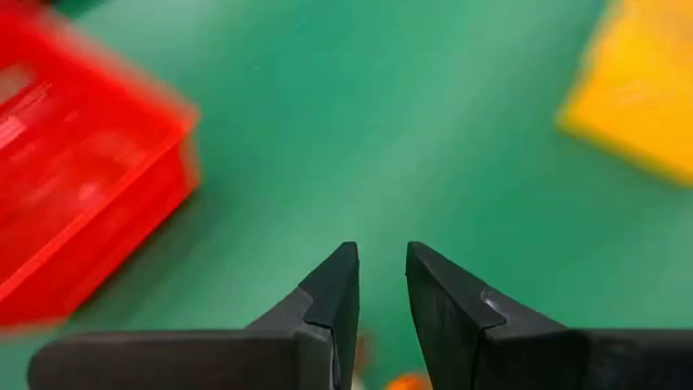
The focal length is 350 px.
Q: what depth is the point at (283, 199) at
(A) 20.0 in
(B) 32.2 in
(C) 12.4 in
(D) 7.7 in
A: (D)
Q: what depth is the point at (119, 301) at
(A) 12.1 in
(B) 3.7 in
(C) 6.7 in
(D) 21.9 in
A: (C)
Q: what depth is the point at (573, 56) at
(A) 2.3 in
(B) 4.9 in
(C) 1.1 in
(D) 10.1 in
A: (D)
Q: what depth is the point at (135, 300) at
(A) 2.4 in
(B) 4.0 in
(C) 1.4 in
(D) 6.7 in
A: (D)
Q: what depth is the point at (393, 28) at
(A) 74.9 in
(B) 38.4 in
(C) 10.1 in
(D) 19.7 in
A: (C)
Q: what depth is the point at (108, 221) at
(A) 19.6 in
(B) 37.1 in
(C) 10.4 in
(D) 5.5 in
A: (D)
